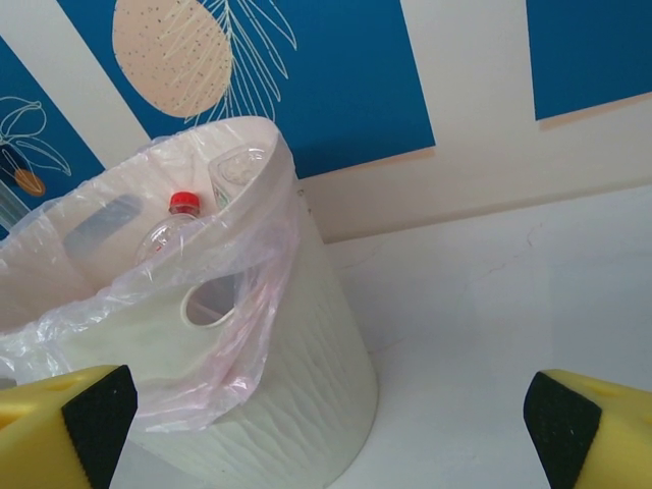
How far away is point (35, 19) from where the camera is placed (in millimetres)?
541

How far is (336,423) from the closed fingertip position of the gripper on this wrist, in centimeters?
27.8

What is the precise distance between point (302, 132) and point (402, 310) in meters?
0.28

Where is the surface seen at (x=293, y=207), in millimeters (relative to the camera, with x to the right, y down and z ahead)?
(-20, -25, 266)

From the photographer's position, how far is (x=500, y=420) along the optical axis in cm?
36.8

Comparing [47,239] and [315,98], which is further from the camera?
[315,98]

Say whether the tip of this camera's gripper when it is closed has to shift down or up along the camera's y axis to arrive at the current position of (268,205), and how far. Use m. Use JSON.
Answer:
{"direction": "up", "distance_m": 0.057}

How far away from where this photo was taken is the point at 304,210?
295 millimetres

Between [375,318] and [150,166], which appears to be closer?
[150,166]

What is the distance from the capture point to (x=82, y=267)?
0.38m

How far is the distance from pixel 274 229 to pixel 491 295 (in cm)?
33.7

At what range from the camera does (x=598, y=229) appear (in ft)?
1.61

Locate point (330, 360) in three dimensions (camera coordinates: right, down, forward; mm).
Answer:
(5, 94, 324)

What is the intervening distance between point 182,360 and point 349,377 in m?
0.17

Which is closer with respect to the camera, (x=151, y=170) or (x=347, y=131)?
(x=151, y=170)

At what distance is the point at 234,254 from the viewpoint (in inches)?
8.61

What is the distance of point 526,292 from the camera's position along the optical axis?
1.514 ft

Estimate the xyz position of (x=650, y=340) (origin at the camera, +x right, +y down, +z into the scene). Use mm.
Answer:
(306, 90, 371)

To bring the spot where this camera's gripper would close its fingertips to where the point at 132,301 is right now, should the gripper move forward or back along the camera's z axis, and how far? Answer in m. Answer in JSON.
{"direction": "forward", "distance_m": 0.103}

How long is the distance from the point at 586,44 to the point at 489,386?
385 millimetres

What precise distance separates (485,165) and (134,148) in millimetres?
541

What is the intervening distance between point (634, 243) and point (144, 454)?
0.64 metres

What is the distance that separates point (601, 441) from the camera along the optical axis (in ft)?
0.23

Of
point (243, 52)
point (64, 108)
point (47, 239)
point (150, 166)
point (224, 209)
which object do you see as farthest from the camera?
point (64, 108)

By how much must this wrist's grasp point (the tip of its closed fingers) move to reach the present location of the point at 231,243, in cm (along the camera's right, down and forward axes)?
(-5.1, -3.4, 12.1)

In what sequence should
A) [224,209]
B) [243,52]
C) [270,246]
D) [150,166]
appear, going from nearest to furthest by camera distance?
1. [224,209]
2. [270,246]
3. [150,166]
4. [243,52]

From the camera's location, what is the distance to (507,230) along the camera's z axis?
548mm
